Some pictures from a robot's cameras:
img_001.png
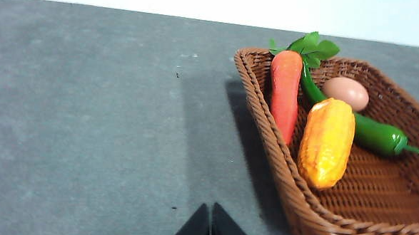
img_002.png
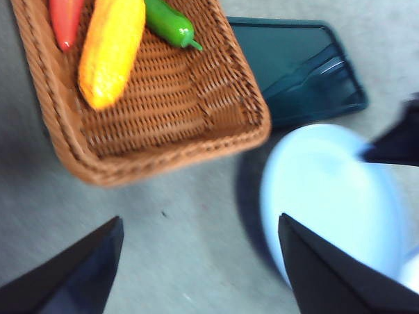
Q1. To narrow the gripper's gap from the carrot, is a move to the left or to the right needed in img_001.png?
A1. right

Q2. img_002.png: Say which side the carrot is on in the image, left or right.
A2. left

